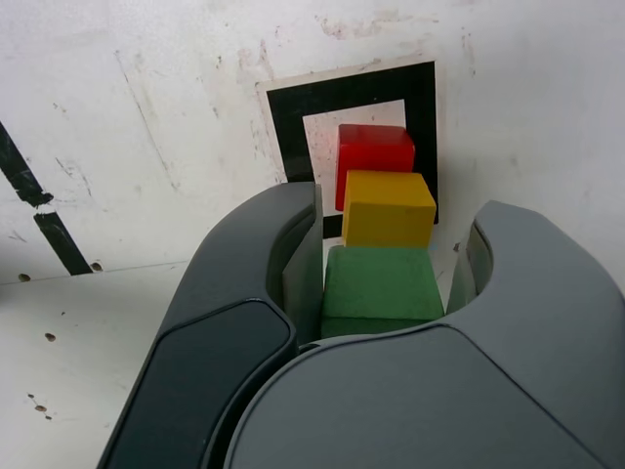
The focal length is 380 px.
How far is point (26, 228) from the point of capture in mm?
283

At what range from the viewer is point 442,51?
20.6cm

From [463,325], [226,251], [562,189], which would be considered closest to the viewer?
[463,325]

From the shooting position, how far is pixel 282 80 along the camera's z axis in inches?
8.61

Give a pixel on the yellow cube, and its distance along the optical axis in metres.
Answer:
(389, 208), 0.167 metres

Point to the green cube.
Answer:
(380, 284)

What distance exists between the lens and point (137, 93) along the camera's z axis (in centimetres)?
22.6

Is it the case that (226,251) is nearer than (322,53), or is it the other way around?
(226,251)

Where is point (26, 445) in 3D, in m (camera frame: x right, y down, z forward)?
(-0.331, 0.246, 0.443)

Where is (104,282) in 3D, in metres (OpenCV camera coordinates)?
(-0.166, 0.039, 0.308)

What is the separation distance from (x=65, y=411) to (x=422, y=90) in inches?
18.36

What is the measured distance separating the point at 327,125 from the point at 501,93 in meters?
0.101

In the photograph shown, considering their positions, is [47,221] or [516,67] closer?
[516,67]

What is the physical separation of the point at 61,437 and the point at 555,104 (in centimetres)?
56.6

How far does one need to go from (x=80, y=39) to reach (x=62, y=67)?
0.021 metres

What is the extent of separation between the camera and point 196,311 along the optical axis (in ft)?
0.246

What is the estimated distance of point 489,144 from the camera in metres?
0.231

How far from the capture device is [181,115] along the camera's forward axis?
0.232m

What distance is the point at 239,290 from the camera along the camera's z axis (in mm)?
79
